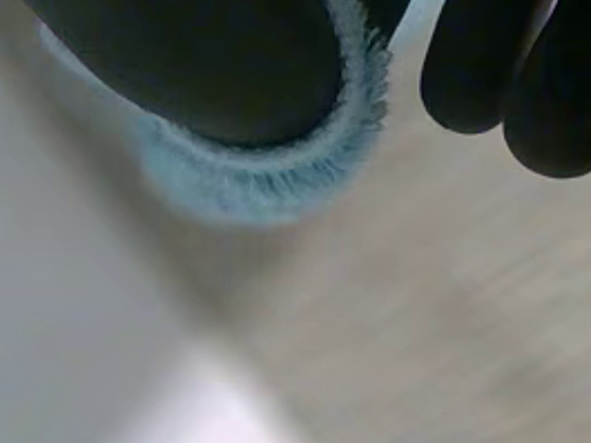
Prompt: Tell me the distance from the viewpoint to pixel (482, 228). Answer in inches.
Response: 23.2 inches

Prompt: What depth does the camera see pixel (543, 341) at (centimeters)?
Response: 58.0 centimeters

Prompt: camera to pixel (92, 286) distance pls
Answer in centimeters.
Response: 60.8 centimeters

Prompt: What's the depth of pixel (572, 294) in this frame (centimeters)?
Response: 57.1 centimeters

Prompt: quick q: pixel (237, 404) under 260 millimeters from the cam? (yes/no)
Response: no

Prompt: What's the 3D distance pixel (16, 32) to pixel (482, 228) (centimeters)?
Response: 38.6 centimeters

